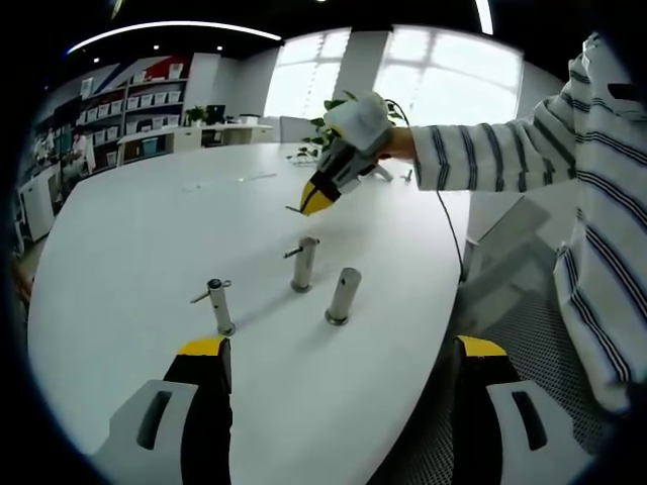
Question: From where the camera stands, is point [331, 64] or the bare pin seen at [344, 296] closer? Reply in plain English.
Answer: When point [331, 64] and the bare pin seen at [344, 296] are compared by distance to the camera, the closer is the bare pin seen at [344, 296].

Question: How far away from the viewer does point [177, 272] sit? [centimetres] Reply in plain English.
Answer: Point [177, 272] has a depth from the camera of 21.5 cm.

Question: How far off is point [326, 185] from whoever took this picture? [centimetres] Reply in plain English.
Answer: From the viewpoint of this photo, point [326, 185] is 30.2 cm away.

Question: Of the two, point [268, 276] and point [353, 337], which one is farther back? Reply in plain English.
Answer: For point [268, 276] versus point [353, 337], the deeper object is point [268, 276].

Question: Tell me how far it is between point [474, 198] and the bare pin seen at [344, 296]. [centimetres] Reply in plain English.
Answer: The estimated distance from the bare pin seen at [344, 296] to point [474, 198] is 235.4 cm.

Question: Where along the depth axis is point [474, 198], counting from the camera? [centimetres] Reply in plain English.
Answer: The depth of point [474, 198] is 194.0 cm.

